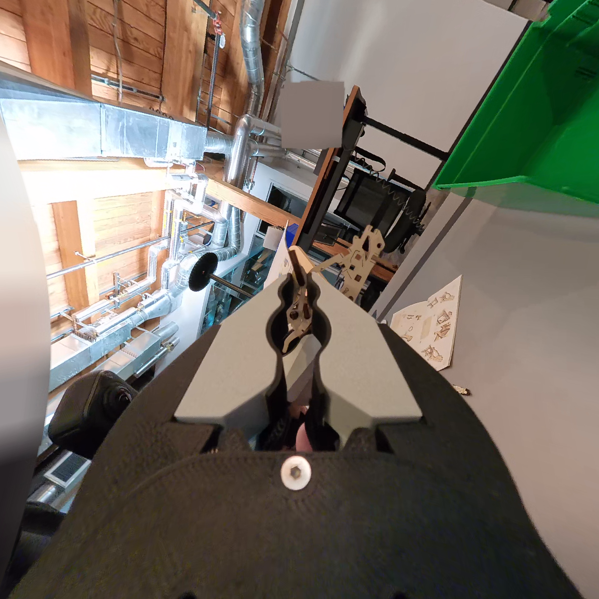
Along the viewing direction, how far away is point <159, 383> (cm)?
7.1 cm
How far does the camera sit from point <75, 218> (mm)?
2372 mm
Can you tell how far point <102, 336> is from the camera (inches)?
114.1 in
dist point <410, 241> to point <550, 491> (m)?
3.833 m
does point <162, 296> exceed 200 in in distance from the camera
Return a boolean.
false
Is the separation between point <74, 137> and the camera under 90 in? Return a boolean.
true
